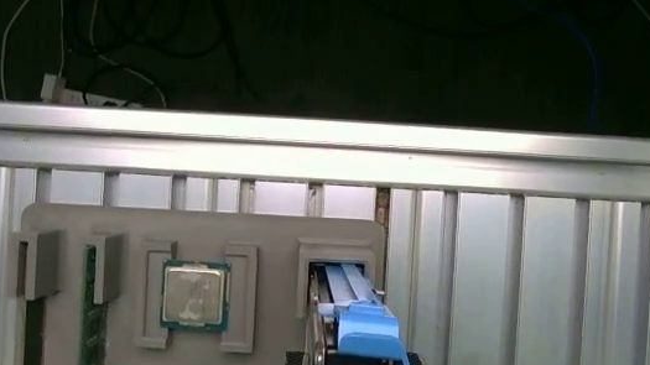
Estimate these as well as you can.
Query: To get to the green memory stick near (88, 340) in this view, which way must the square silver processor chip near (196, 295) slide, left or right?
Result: left
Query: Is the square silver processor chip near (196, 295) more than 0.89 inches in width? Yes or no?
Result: yes
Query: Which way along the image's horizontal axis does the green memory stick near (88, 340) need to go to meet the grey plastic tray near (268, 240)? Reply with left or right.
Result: right
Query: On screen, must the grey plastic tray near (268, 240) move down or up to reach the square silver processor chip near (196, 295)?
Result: down
